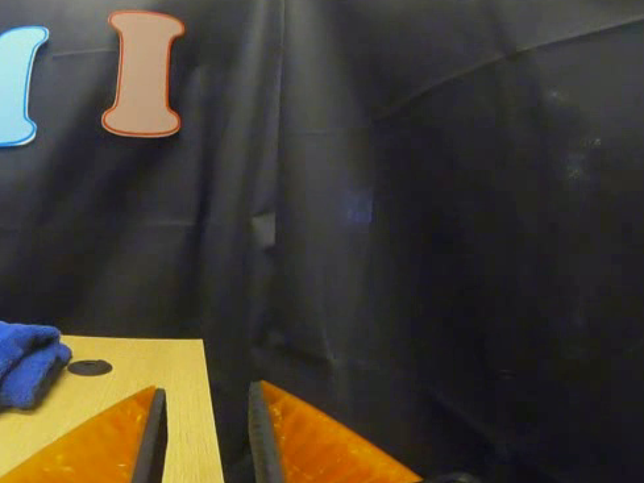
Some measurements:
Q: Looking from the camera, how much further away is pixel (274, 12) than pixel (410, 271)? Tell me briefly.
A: That's about 34.1 cm.
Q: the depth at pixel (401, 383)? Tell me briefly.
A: Pixel (401, 383) sits about 51.1 cm away.
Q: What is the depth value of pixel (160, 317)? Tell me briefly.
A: The camera is 79.6 cm from pixel (160, 317).
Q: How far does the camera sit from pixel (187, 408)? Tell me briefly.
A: 38.5 cm from the camera.
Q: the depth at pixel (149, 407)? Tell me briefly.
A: It's roughly 12.3 cm from the lens.
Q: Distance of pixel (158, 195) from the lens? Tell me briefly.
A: It's 79.6 cm away.
